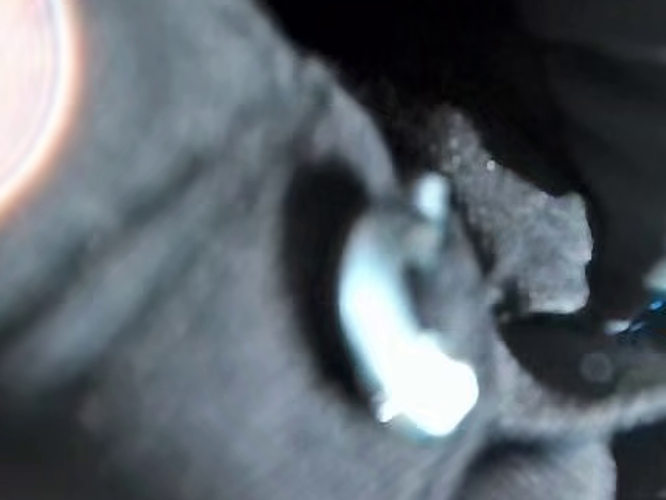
Relative to the camera, pixel <368, 288> sits at a depth of 56 mm.
Pixel <294, 111> is at a depth of 58 mm.
Pixel <391, 226> has a depth from the camera of 58 mm.
The direct distance between pixel <28, 119> and pixel <368, 288> works out to 54 mm.
The segment joining pixel <221, 131> and pixel <294, 111> has a length of 9 mm.
